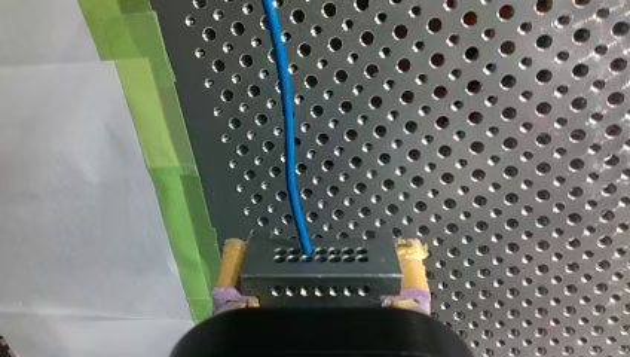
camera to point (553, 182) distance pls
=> around 11.7 in
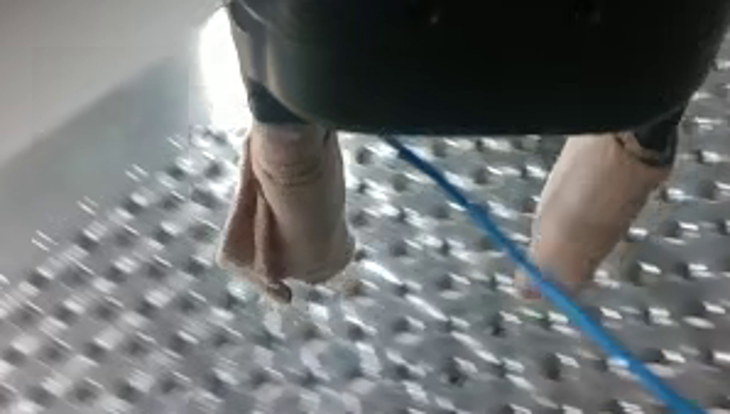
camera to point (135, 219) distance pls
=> around 10.7 in
